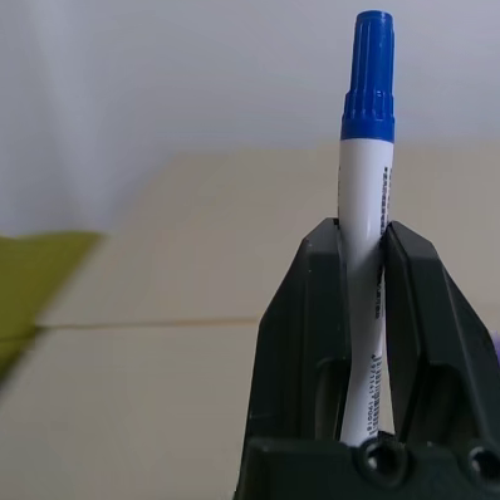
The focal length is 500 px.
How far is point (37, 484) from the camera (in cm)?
34.1
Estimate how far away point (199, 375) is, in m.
0.426
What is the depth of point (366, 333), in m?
0.124
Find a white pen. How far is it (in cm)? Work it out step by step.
Position in the image: (368, 121)
Edge pixels: (340, 227), (385, 229)
Apparent size = √((385 − 340)² + (229 − 227)²) = 45 px
True size ≈ 1.1 cm
Depth = focal length × true size / apparent size = 500 × 1.1 / 45 = 12.2 cm
